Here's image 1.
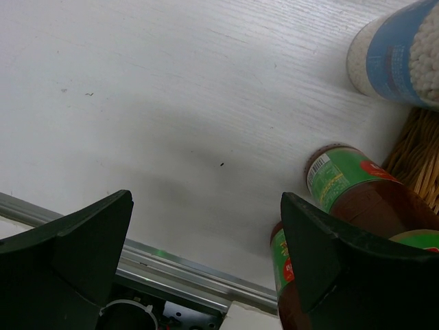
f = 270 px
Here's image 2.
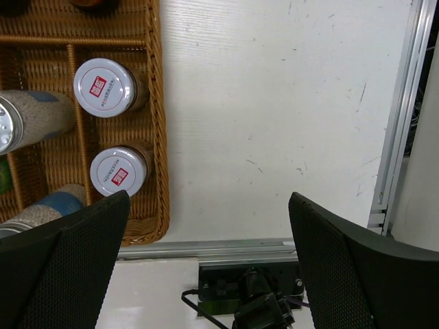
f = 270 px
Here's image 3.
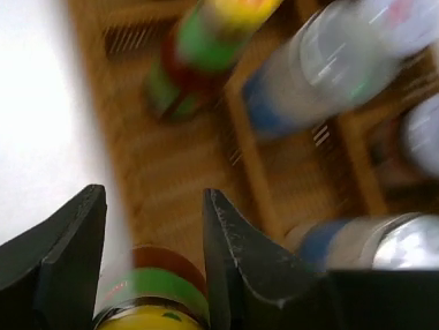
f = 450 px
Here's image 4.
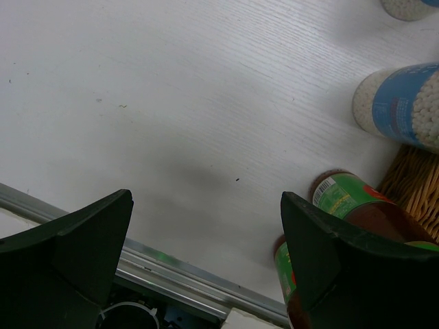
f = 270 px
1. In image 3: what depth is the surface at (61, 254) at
3.5 inches
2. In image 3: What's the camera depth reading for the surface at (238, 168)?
15.0 inches
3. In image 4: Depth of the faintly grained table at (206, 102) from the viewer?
10.2 inches
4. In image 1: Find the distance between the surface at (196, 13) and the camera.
8.3 inches
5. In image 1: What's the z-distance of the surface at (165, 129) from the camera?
9.7 inches
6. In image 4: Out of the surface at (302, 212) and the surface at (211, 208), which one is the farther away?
The surface at (211, 208)
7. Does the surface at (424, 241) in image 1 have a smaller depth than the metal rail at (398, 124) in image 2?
Yes
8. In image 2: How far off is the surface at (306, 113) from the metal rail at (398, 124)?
7.0 inches
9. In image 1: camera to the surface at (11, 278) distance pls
2.5 inches
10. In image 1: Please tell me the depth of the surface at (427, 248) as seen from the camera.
4.2 inches
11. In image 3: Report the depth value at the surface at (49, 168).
14.1 inches
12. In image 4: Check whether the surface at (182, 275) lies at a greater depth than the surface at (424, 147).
Yes
